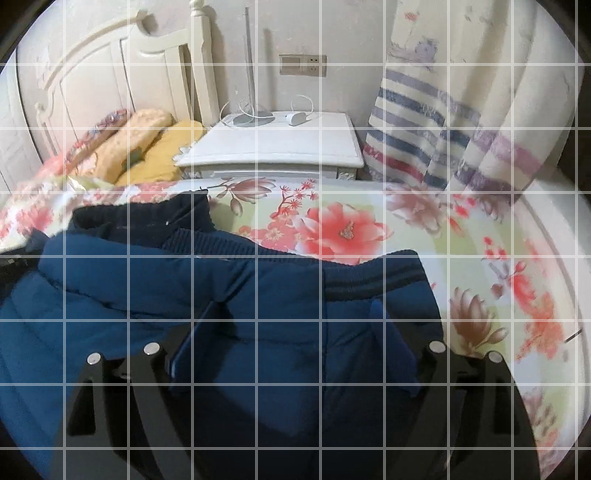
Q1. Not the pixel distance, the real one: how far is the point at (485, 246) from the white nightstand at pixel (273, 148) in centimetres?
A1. 56.2cm

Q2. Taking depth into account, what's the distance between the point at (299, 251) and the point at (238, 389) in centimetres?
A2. 12.1cm

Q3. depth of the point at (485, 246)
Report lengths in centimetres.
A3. 18.5cm

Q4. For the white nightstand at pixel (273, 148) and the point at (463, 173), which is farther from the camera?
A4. the white nightstand at pixel (273, 148)

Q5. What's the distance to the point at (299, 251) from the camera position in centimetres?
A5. 18.9cm

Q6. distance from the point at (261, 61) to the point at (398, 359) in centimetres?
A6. 95.7cm

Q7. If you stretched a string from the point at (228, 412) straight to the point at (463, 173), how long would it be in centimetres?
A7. 35.4cm

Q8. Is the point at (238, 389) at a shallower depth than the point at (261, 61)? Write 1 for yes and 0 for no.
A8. 1

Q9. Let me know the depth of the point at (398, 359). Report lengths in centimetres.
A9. 7.6cm

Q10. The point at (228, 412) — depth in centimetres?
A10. 8.0cm

